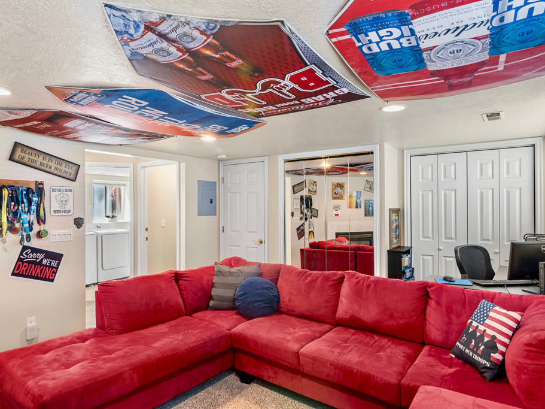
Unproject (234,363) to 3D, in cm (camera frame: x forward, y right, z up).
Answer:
(275, -31, -131)

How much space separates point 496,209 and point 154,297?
13.2ft

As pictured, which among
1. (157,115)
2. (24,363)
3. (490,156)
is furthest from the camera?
(490,156)

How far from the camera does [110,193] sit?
630 centimetres

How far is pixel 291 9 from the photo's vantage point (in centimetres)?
125

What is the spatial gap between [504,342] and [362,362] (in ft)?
2.60

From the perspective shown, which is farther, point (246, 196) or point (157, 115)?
point (246, 196)

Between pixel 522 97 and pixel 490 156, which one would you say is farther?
pixel 490 156

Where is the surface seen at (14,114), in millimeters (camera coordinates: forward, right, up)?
(2573, -2027, 704)

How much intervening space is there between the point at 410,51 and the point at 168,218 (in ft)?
16.0

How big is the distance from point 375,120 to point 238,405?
2524 millimetres

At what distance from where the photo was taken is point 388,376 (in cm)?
196

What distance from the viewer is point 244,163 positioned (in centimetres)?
534

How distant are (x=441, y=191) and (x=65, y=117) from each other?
4348 millimetres

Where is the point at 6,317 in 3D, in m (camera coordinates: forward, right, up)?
(3.04, -2.46, -1.04)

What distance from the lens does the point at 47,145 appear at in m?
3.32

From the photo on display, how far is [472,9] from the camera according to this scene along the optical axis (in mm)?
1259

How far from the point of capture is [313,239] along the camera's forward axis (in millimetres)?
4750

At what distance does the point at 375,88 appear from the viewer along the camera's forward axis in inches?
82.4

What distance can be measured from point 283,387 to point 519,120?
3.06 m

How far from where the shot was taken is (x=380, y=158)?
4159 millimetres

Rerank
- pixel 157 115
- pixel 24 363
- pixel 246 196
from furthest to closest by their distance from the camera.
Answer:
1. pixel 246 196
2. pixel 157 115
3. pixel 24 363

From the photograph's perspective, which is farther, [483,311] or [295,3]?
[483,311]
